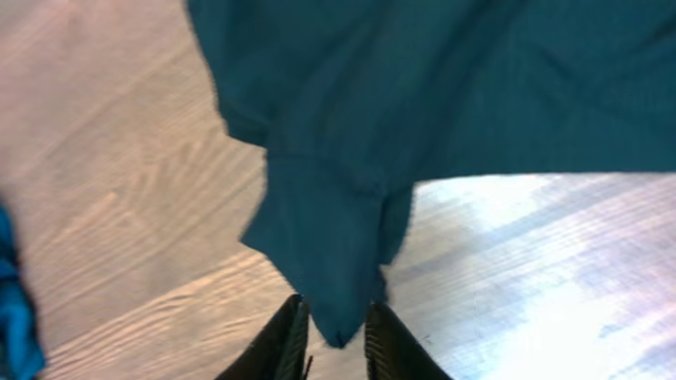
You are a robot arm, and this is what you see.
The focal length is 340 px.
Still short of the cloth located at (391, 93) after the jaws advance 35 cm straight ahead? no
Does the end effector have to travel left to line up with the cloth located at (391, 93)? no
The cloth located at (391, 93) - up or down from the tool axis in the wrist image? up
